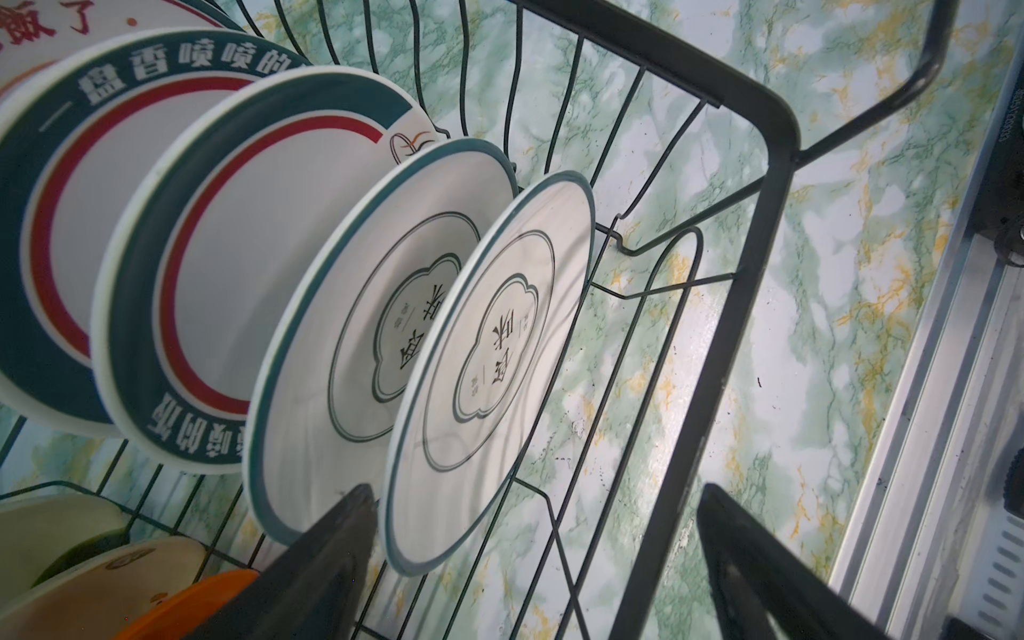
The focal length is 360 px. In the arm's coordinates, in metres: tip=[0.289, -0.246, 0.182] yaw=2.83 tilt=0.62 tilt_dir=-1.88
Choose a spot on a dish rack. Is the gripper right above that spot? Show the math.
Dish rack: pixel (602, 25)
Where the gripper would land: (531, 413)
Gap right in the picture ≈ 0.027 m
Gap up in the picture ≈ 0.149 m
Picture right, in the arm's axes = (cos(yaw), sin(yaw)) = (cos(2.83), sin(2.83)) = (-0.952, 0.307)
Picture up, in the arm's axes = (-sin(yaw), cos(yaw)) = (-0.307, -0.952)
Move = gap right × picture right + gap up × picture up = 0.027 × (-0.952, 0.307) + 0.149 × (-0.307, -0.952) = (-0.071, -0.134) m
Goal = tip + move = (0.289, -0.246) + (-0.071, -0.134) = (0.218, -0.380) m
Distance to move = √((-0.071)² + (-0.134)²) = 0.152 m
Lined up (within 0.02 m)? 0.152 ≥ 0.02, so no
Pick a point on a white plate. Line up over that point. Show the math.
White plate: pixel (492, 348)
Where the gripper would land: (531, 413)
Gap right in the picture ≈ -0.017 m
Gap up in the picture ≈ 0.040 m
Picture right, in the arm's axes = (cos(yaw), sin(yaw)) = (cos(2.83), sin(2.83)) = (-0.952, 0.307)
Picture up, in the arm's axes = (-sin(yaw), cos(yaw)) = (-0.307, -0.952)
Move = gap right × picture right + gap up × picture up = -0.017 × (-0.952, 0.307) + 0.040 × (-0.307, -0.952) = (0.004, -0.043) m
Goal = tip + move = (0.289, -0.246) + (0.004, -0.043) = (0.293, -0.289) m
Distance to move = √(0.004² + (-0.043)²) = 0.043 m
Lined up already (within 0.02 m)? 0.043 ≥ 0.02, so no
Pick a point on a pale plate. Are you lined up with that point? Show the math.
Pale plate: pixel (240, 203)
Where the gripper would land: (531, 413)
Gap right in the picture ≈ -0.100 m
Gap up in the picture ≈ 0.085 m
Picture right, in the arm's axes = (cos(yaw), sin(yaw)) = (cos(2.83), sin(2.83)) = (-0.952, 0.307)
Picture up, in the arm's axes = (-sin(yaw), cos(yaw)) = (-0.307, -0.952)
Move = gap right × picture right + gap up × picture up = -0.100 × (-0.952, 0.307) + 0.085 × (-0.307, -0.952) = (0.069, -0.112) m
Goal = tip + move = (0.289, -0.246) + (0.069, -0.112) = (0.358, -0.358) m
Distance to move = √(0.069² + (-0.112)²) = 0.132 m
Lined up (within 0.02 m)? 0.132 ≥ 0.02, so no
